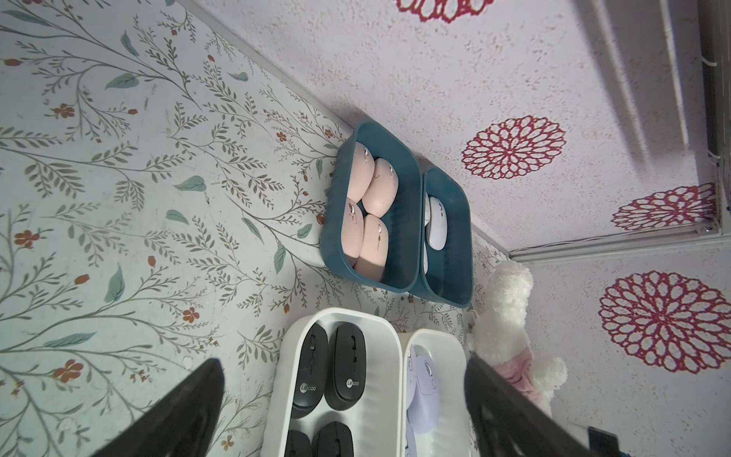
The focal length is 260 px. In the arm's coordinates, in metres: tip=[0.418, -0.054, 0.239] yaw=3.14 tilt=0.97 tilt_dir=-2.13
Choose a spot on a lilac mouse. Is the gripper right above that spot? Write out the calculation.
Lilac mouse: at (422, 411)
Going straight down, the gripper lands at: (215, 333)
Offset right in the image ≈ 0.306 m
Offset up in the image ≈ -0.120 m
Image right, in the arm's axes = (cos(yaw), sin(yaw)) = (cos(3.14), sin(3.14)) = (-1.000, 0.002)
Image up, in the arm's axes = (-sin(yaw), cos(yaw)) = (-0.002, -1.000)
Move = offset right × image right + offset up × image up = 0.306 × (-1.000, 0.002) + (-0.120) × (-0.002, -1.000) = (-0.306, 0.121) m
New position = tip + move = (0.418, -0.054) + (-0.306, 0.121) = (0.112, 0.067) m
Length of the move = √((-0.306)² + 0.121²) = 0.329 m
Lined up (within 0.02 m)? 0.329 ≥ 0.02, so no
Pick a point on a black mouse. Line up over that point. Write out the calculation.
Black mouse: at (346, 365)
Going straight down, the gripper lands at: (215, 333)
Offset right in the image ≈ 0.154 m
Offset up in the image ≈ -0.042 m
Image right, in the arm's axes = (cos(yaw), sin(yaw)) = (cos(3.14), sin(3.14)) = (-1.000, 0.002)
Image up, in the arm's axes = (-sin(yaw), cos(yaw)) = (-0.002, -1.000)
Move = offset right × image right + offset up × image up = 0.154 × (-1.000, 0.002) + (-0.042) × (-0.002, -1.000) = (-0.154, 0.042) m
New position = tip + move = (0.418, -0.054) + (-0.154, 0.042) = (0.264, -0.012) m
Length of the move = √((-0.154)² + 0.042²) = 0.160 m
Lined up to begin with (within 0.02 m)? 0.160 ≥ 0.02, so no
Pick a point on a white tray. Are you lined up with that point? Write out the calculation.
White tray: at (371, 419)
Going straight down, the gripper lands at: (215, 333)
Offset right in the image ≈ 0.208 m
Offset up in the image ≈ -0.113 m
Image right, in the arm's axes = (cos(yaw), sin(yaw)) = (cos(3.14), sin(3.14)) = (-1.000, 0.002)
Image up, in the arm's axes = (-sin(yaw), cos(yaw)) = (-0.002, -1.000)
Move = offset right × image right + offset up × image up = 0.208 × (-1.000, 0.002) + (-0.113) × (-0.002, -1.000) = (-0.208, 0.113) m
New position = tip + move = (0.418, -0.054) + (-0.208, 0.113) = (0.210, 0.059) m
Length of the move = √((-0.208)² + 0.113²) = 0.237 m
Lined up (within 0.02 m)? 0.237 ≥ 0.02, so no
